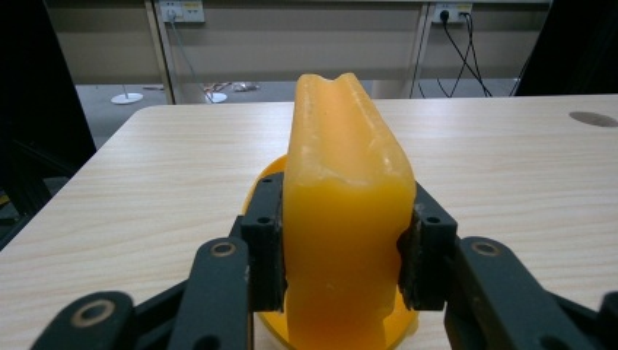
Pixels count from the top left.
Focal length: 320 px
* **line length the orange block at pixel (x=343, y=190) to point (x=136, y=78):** 59 inches.
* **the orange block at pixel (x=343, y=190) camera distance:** 3 inches.
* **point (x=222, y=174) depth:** 10 inches.
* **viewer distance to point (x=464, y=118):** 15 inches.
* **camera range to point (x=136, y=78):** 52 inches.
